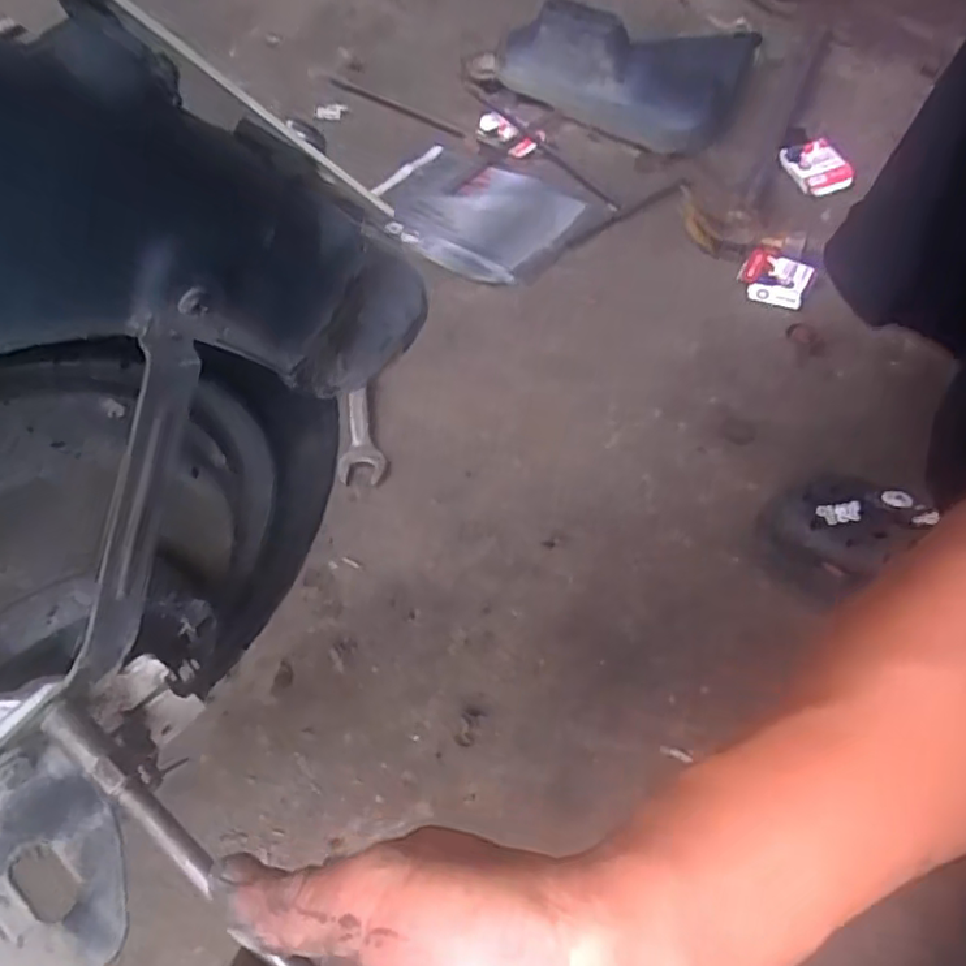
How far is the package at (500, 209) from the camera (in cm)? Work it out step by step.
Opposite edges: (393, 192), (608, 215)
True size ≈ 23.0 cm
Size in pixels = √((608 − 393)² + (215 − 192)²) = 216 px
Focal length ≈ 790 px
Depth = focal length × true size / size in pixels = 790 × 23.0 / 216 = 84.1 cm
